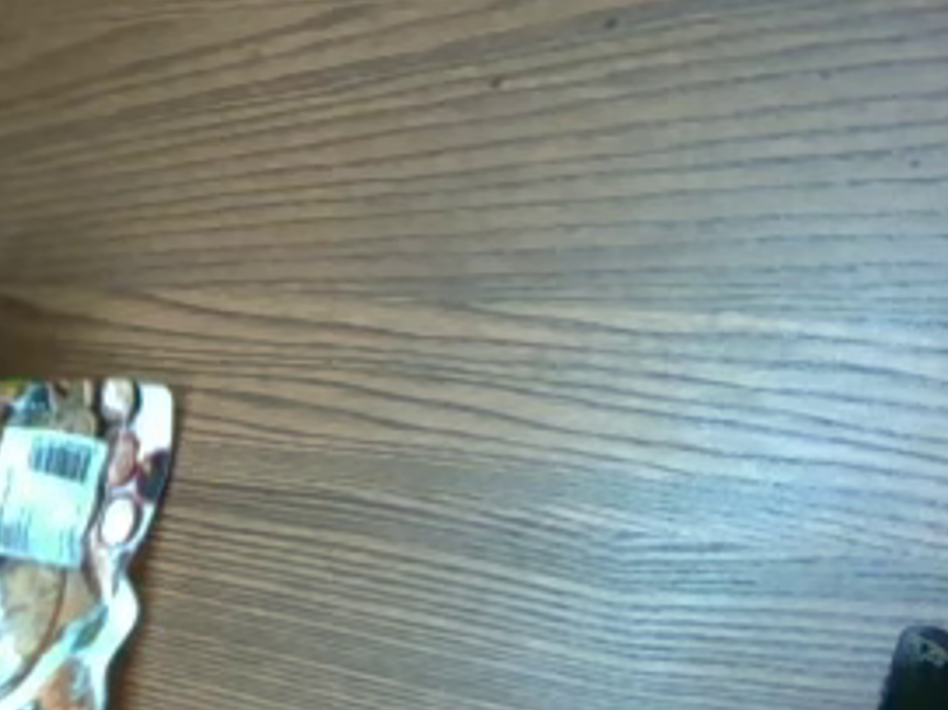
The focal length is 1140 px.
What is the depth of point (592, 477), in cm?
37.4
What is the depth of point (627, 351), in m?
0.378
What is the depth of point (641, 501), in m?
0.365
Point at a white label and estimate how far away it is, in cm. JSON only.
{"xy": [40, 505], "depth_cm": 44.8}
